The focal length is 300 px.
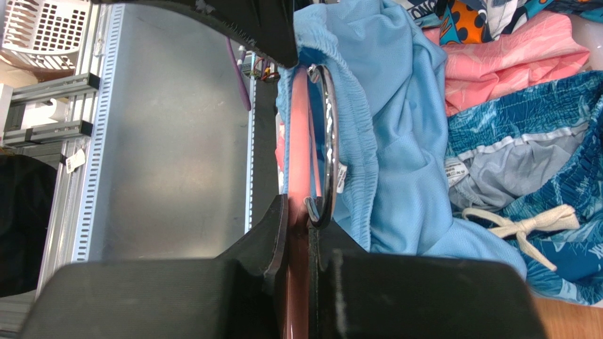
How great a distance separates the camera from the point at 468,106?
337 millimetres

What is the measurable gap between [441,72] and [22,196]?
2.846 ft

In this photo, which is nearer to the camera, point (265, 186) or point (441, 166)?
point (441, 166)

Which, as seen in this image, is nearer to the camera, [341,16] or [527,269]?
[527,269]

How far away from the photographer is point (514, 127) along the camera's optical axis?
0.31 m

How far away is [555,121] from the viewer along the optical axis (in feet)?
0.96

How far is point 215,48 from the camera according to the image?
58.4cm

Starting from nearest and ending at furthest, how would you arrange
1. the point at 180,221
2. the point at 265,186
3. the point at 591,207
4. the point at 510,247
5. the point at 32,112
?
1. the point at 510,247
2. the point at 591,207
3. the point at 265,186
4. the point at 180,221
5. the point at 32,112

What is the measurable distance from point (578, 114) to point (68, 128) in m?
0.83

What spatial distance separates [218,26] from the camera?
0.17 m

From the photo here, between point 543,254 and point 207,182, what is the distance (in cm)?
45.8

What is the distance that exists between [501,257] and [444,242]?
42 millimetres

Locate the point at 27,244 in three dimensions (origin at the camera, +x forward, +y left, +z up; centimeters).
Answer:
(67.3, 60.4, -17.1)

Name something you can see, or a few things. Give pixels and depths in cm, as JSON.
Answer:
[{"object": "shorts", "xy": [403, 141], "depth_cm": 30.3}]

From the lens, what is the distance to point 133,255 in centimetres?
54.3

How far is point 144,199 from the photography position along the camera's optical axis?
1.844 feet

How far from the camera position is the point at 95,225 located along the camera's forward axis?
591mm

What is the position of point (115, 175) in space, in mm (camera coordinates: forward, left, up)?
(600, 362, -15)
